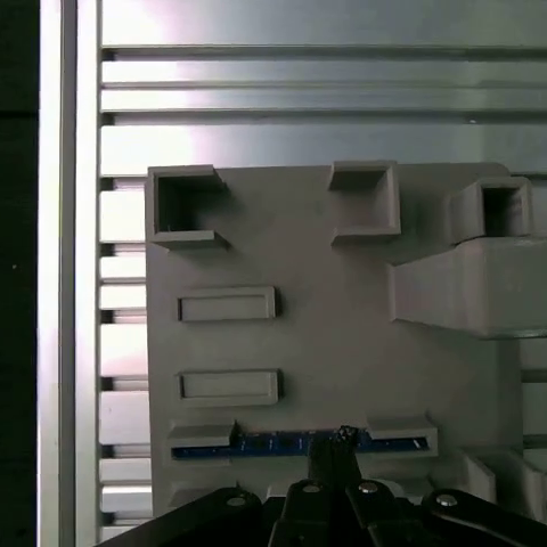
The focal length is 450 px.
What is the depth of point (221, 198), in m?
0.264
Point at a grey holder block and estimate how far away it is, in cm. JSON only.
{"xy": [492, 287], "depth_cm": 12.5}
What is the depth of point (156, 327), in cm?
26.0
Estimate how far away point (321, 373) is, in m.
0.261
